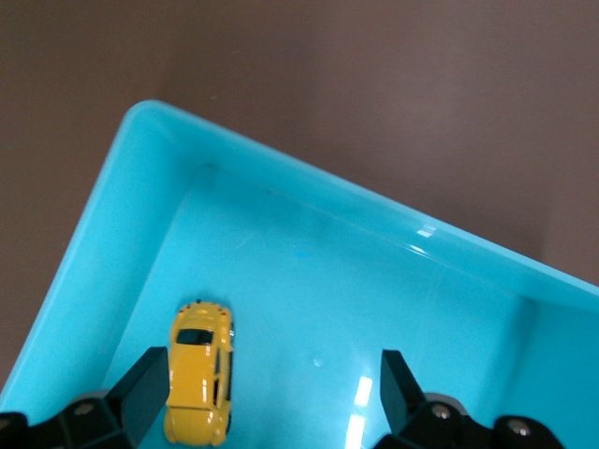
### In this image, how far are the gripper's fingertips from the yellow car seen at (199, 370)? I need it in inches. No need to be exact. Don't use digits.
Five inches.

